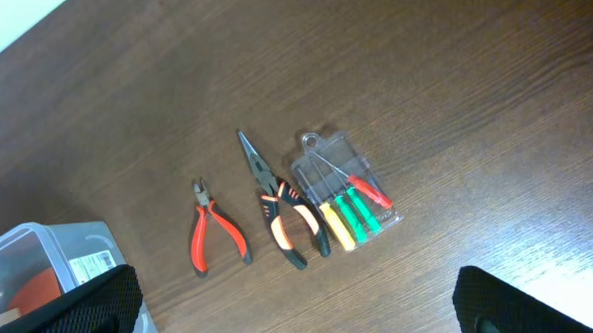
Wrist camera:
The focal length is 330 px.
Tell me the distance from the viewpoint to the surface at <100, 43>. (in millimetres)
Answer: 420 mm
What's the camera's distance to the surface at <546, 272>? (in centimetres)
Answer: 32.5 cm
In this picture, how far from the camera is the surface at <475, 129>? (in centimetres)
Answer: 34.0 cm
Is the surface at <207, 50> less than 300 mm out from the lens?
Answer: no
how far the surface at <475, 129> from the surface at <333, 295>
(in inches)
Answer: 9.1 in
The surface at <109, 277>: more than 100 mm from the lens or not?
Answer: no
